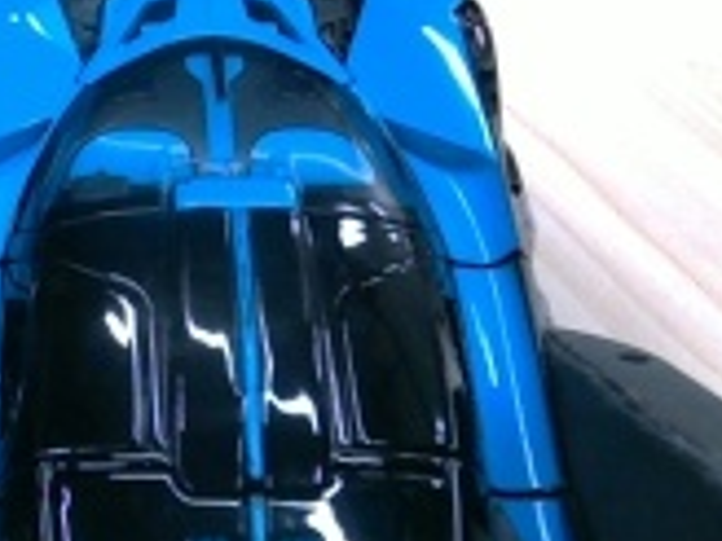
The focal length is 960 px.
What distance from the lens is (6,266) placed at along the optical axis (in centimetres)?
8.0

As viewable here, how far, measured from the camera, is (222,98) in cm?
9.0

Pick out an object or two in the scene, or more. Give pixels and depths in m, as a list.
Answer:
- blue toy car [244, 446]: 0.070 m

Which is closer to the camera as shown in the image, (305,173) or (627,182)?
(305,173)

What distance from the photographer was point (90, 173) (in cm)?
8.3

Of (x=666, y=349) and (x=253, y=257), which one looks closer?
(x=253, y=257)

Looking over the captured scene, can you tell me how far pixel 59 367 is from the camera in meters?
0.07

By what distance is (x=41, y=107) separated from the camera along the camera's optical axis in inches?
3.51

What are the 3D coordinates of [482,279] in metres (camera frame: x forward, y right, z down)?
(0.089, 0.010, 0.001)

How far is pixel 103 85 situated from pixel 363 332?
0.116ft

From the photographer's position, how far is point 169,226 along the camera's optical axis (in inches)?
3.07

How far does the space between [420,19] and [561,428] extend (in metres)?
0.04

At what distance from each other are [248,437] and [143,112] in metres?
0.03

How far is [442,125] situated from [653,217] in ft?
0.53

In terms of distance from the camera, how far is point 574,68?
271mm

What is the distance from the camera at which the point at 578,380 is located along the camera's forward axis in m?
0.09

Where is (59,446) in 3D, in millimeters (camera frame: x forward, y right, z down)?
(69, -23, 13)

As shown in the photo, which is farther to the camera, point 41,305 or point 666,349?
point 666,349
